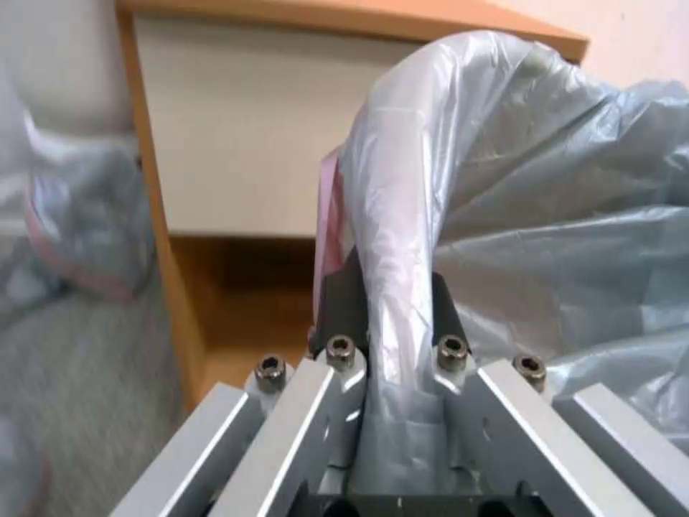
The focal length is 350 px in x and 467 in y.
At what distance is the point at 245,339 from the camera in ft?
1.78

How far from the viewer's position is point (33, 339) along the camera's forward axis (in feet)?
1.91

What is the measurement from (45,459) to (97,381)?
0.10 meters

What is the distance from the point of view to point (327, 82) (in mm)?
291

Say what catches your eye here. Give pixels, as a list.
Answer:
- bag (503, 215)

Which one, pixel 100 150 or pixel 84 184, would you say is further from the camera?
pixel 100 150

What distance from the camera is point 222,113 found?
294mm

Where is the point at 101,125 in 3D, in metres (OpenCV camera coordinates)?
(-0.589, -0.242, 0.838)

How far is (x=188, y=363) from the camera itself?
1.395 feet

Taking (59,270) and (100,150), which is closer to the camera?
(59,270)

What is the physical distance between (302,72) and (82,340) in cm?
56.0

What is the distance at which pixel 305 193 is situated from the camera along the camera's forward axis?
33.4 centimetres

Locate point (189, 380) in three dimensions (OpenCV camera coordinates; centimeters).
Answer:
(-19.5, 11.3, 43.4)

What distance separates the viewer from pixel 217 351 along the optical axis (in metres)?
0.52

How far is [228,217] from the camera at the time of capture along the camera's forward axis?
0.34 meters

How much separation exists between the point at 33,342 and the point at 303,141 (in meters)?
0.58

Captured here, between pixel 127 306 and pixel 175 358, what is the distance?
5.84 inches

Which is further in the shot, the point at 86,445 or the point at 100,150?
the point at 100,150
